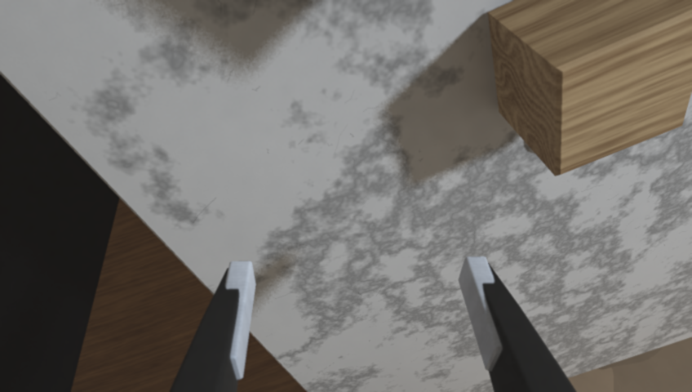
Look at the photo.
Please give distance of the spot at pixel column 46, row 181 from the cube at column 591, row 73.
28.5 in.
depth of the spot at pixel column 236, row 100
5.4 in.
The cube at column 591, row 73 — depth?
4.3 in.
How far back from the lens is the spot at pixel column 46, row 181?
24.7 in.
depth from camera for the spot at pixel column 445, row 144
6.6 in.
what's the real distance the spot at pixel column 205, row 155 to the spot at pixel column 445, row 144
3.6 in.
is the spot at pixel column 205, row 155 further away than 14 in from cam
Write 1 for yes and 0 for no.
0
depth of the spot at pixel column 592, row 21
4.4 in.
